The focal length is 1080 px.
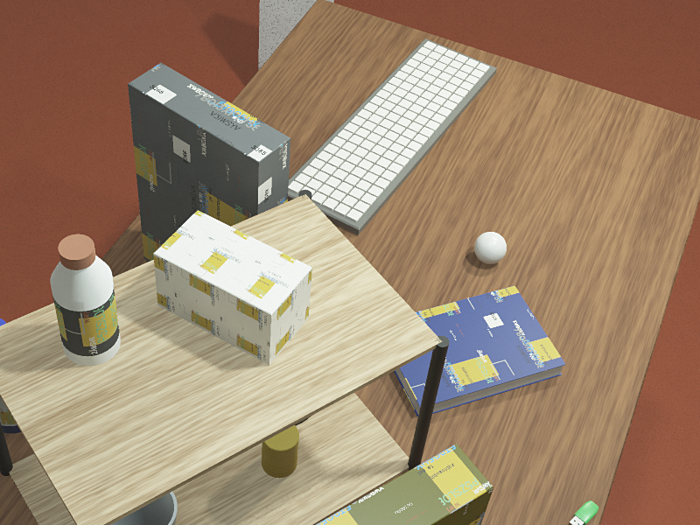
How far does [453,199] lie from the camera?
4.968 ft

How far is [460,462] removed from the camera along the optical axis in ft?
3.306

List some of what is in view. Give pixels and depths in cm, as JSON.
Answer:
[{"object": "plug", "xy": [584, 514], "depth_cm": 118.5}, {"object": "book", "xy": [483, 350], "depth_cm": 130.9}, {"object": "ball", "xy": [490, 248], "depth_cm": 140.6}, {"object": "bottle", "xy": [85, 303], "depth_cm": 92.9}]

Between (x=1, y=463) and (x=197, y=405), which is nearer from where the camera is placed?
(x=197, y=405)

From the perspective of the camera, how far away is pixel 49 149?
2831 mm

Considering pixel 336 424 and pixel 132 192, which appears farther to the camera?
pixel 132 192

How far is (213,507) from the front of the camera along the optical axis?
1.156 metres

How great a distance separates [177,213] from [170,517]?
1.224 feet

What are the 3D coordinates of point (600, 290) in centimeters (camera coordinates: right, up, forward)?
(33.1, -3.6, 142.1)

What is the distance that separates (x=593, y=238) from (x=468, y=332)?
0.275 meters

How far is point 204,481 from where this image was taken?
3.859 feet

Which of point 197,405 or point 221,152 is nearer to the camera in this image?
point 197,405

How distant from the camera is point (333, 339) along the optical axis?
1038 mm

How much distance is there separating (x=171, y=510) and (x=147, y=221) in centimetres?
40.6

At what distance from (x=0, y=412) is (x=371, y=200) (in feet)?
1.860

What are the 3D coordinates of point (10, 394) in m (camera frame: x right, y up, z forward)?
(-0.305, -0.118, 0.967)

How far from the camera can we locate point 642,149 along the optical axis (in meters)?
1.620

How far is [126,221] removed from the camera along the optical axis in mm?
2677
